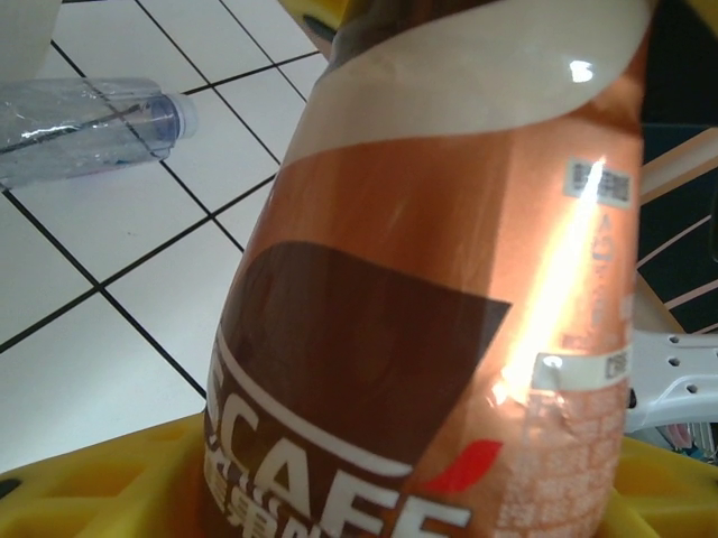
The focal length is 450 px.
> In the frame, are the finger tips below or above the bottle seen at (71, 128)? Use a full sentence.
In the frame, the finger tips are below the bottle seen at (71, 128).
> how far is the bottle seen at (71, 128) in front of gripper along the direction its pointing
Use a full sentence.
Only counting the approach direction, the bottle seen at (71, 128) is forward of the fingertip plane by 24.2 centimeters.
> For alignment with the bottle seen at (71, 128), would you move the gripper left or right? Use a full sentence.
To line up with the bottle seen at (71, 128), the gripper must shift left.
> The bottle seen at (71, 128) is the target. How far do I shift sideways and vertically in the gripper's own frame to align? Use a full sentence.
To center the bottle seen at (71, 128) on the tool axis, the gripper moves 19.8 centimeters to the left and 2.7 centimeters up.
